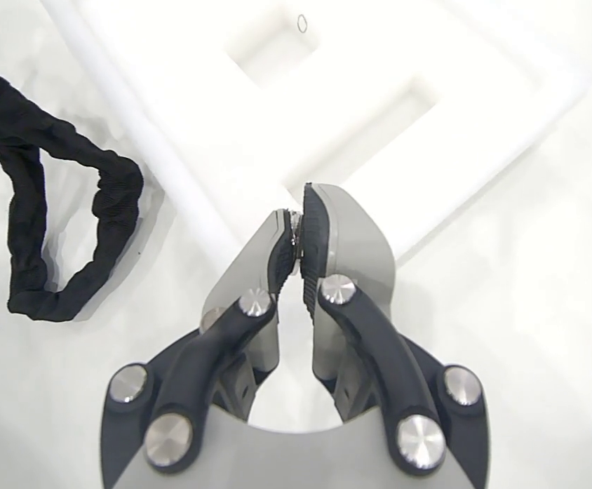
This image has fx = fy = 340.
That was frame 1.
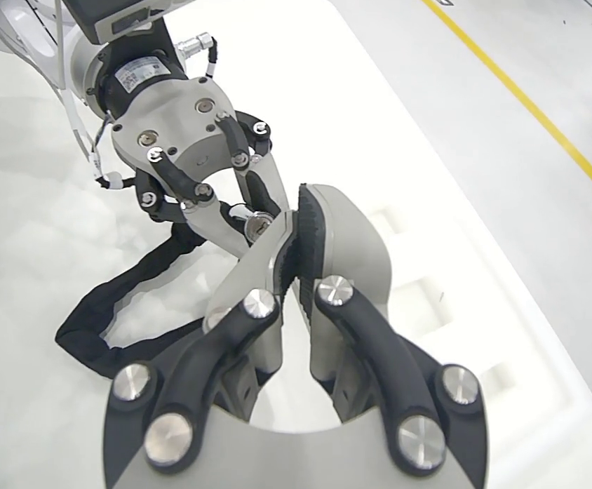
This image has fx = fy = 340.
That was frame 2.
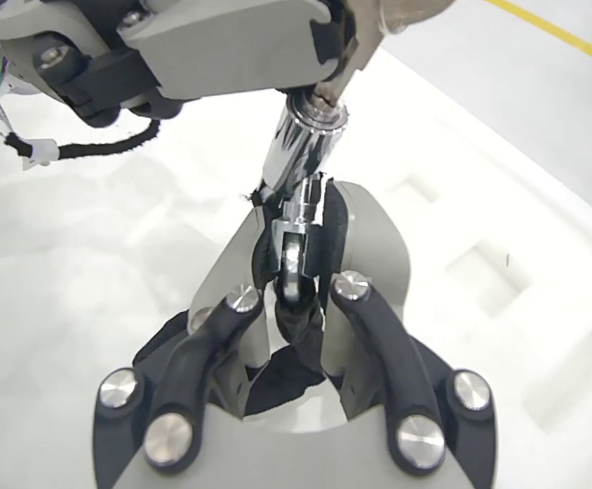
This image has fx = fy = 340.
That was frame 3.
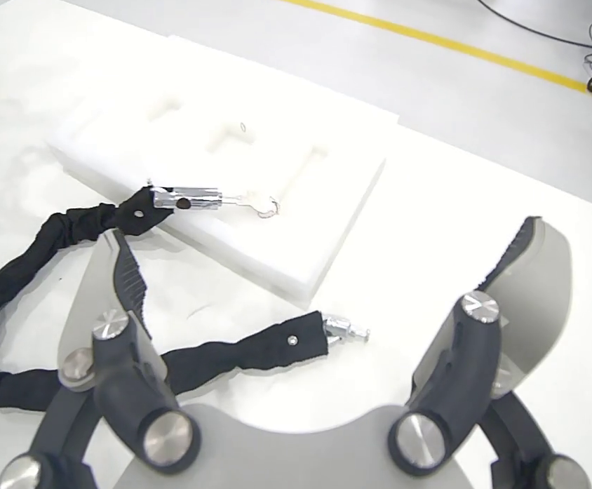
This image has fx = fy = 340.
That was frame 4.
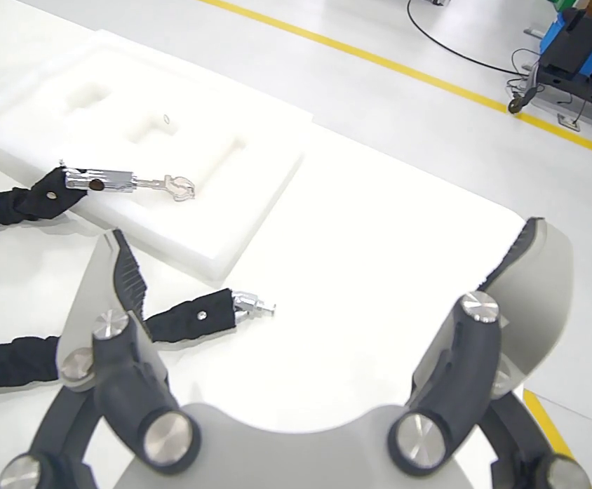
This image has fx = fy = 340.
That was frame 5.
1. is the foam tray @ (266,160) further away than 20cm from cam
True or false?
True.
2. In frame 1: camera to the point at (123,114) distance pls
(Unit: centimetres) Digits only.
21.3
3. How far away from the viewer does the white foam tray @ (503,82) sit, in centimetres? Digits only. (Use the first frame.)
16.9
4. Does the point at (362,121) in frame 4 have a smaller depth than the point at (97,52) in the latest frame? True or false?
True.
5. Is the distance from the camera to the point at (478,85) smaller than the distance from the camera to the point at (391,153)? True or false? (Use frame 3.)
False.
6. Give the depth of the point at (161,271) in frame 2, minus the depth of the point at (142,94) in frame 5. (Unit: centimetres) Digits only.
-5.0
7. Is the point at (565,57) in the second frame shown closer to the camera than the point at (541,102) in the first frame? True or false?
False.
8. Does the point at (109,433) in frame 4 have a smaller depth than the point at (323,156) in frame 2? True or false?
True.
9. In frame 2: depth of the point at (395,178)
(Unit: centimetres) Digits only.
38.8
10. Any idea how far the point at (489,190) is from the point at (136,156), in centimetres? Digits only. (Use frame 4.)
36.3
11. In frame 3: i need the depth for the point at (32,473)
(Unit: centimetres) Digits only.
25.5
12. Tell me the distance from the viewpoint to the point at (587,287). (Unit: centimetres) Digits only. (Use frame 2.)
117.4
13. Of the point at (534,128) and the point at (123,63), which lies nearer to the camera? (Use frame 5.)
point at (123,63)
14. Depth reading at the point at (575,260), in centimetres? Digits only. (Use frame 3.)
24.8
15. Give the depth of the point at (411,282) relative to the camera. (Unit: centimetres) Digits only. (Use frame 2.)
32.4
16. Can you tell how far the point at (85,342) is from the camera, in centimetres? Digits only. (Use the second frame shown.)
28.0
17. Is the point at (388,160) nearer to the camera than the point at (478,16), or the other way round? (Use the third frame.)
point at (388,160)
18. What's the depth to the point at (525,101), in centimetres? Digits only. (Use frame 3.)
120.9
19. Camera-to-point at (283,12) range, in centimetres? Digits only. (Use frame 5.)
191.6
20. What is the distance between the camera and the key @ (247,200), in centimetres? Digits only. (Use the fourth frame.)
29.2
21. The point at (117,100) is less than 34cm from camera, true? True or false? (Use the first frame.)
True.
